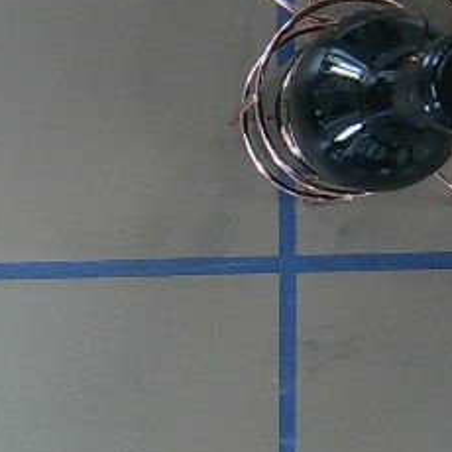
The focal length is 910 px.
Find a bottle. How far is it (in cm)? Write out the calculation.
Pixel: (382, 93)
Edge pixels: (329, 25), (449, 155)
Size in the image = √((449 - 329)² + (155 - 25)²) = 177 px
True size ≈ 7.0 cm
Distance = focal length × true size / size in the image = 910 × 7.0 / 177 = 36.0 cm
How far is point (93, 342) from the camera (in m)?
0.535
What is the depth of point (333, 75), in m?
0.349
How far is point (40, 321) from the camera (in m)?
0.534
